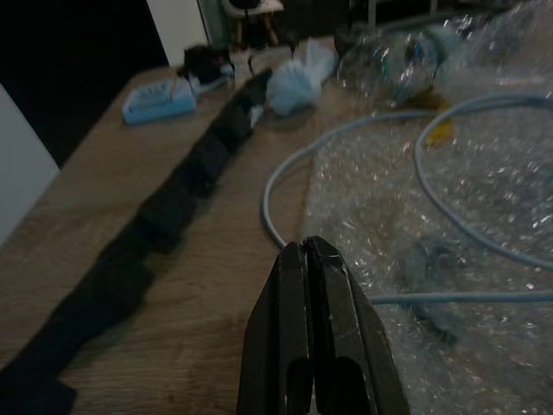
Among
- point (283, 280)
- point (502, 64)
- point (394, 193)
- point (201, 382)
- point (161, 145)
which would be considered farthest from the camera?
point (161, 145)

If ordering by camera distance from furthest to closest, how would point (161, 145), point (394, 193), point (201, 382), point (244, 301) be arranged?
point (161, 145) > point (394, 193) > point (244, 301) > point (201, 382)

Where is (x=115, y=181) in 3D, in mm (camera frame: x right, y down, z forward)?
(-143, -20, 305)

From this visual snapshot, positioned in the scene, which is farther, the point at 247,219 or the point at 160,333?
the point at 247,219

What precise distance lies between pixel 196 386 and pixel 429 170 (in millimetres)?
185

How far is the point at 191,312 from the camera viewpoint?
0.182m

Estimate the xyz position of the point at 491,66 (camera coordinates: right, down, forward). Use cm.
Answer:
(17.3, -11.3, 28.6)

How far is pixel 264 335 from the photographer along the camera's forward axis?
7.2 centimetres

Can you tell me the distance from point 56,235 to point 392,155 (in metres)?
0.253

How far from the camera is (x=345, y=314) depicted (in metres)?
0.072

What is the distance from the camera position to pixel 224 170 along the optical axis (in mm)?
283

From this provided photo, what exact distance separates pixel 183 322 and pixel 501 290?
15.3cm

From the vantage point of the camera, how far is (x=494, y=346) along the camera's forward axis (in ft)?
0.464

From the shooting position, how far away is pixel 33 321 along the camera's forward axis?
0.652 ft

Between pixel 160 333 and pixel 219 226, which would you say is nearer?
pixel 160 333

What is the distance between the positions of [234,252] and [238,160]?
10.6cm

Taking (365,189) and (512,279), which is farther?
(365,189)

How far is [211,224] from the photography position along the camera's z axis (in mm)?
235

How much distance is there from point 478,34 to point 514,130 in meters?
0.111

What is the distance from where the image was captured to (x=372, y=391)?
6.0cm

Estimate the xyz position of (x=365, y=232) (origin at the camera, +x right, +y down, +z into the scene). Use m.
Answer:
(0.049, 0.016, 0.200)

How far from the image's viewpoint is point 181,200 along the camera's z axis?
22.6cm

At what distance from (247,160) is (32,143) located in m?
0.611
